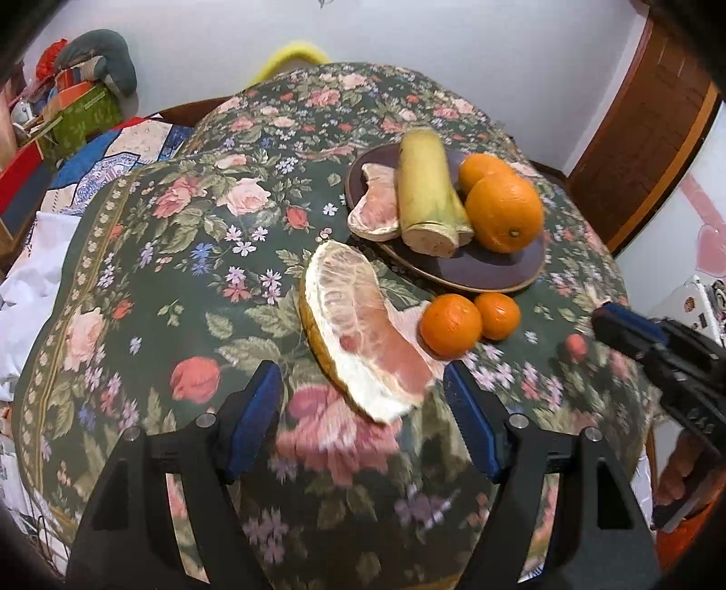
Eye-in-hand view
Give me the depth of the pomelo wedge seen at <363, 336>.
A. 13.9 centimeters
B. 23.4 centimeters
A
If I drew a straight line from the pomelo wedge seen at <363, 336> to the plate seen at <490, 277>, how long would it be?
A. 11.6 centimeters
B. 22.0 centimeters
A
Is the plate seen at <490, 277> set back farther from the camera than the spot at pixel <447, 138>?
A. No
B. Yes
A
I wonder if the spot at pixel <545, 294> is further away from the camera than the spot at pixel <552, 445>.
A. No
B. Yes
B
Please determine how far apart the spot at pixel <545, 294> and the spot at pixel <343, 190> are.
A. 19.3 centimeters
B. 9.1 centimeters
A
Note to self: check how much farther the spot at pixel <508, 352> is from the camera than the spot at pixel <334, 346>.
A. 0.8 centimeters
B. 3.4 centimeters
C. 1.6 centimeters
B
From the camera, how far is the spot at pixel <343, 190>?
A. 22.3 centimeters
B. 38.1 centimeters
C. 13.1 centimeters
A
how far away is the spot at pixel <165, 322> from the camera in this shot
A. 21.9 centimeters
B. 12.9 centimeters
B
